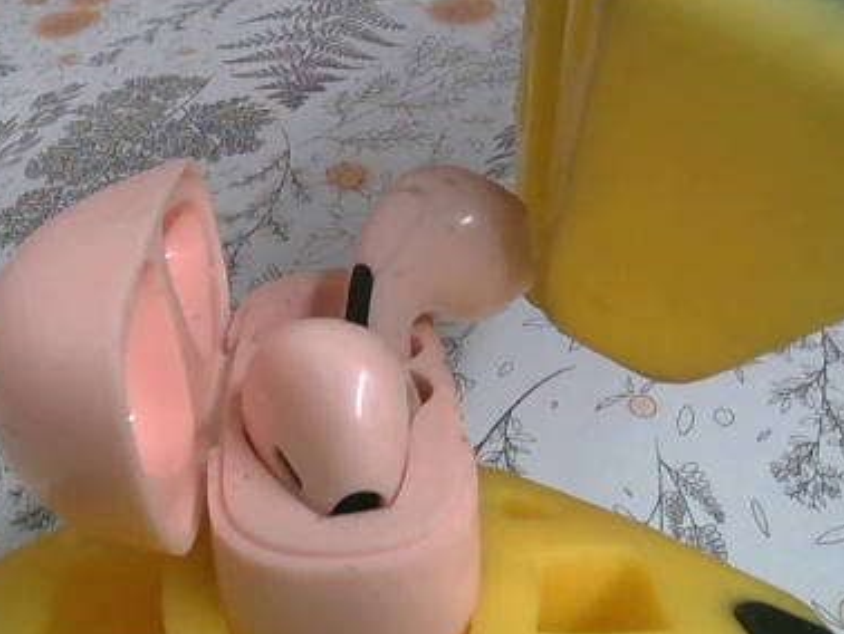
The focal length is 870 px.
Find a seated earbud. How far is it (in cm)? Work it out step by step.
Position in the image: (322, 387)
Endpoints: (325, 320), (325, 514)
Size in the image = 514 − 320 = 194 px
Actual size ≈ 1.4 cm
Depth = focal length × actual size / size in the image = 870 × 1.4 / 194 = 6.3 cm
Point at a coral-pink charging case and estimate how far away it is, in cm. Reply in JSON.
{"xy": [110, 342], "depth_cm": 5.9}
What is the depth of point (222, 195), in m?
0.367
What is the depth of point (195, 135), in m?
0.410
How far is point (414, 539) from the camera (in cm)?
5.9
